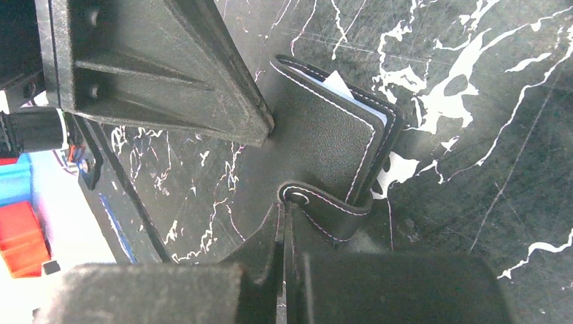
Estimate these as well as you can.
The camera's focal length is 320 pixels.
Is the spot at pixel 490,218 more in the foreground than the spot at pixel 279,95? (Y/N)
Y
Is the spot at pixel 438,192 more in the foreground than the spot at pixel 539,23? (Y/N)
N
Is the spot at pixel 59,180 more in the foreground than the spot at pixel 448,94? (Y/N)
N
What depth does the camera see the spot at pixel 370,3 at?
13.8 cm
How far would I have to move to get from the spot at pixel 370,3 to the spot at pixel 448,94 in a straight line?
5.2 cm
